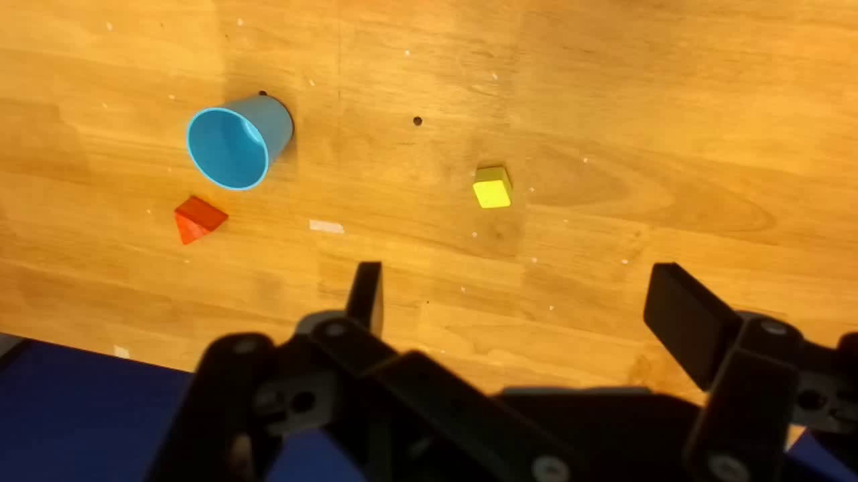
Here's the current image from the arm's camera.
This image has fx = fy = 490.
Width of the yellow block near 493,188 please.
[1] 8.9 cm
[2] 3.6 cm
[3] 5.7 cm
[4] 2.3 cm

2

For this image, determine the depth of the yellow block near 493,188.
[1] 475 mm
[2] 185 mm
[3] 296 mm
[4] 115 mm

1

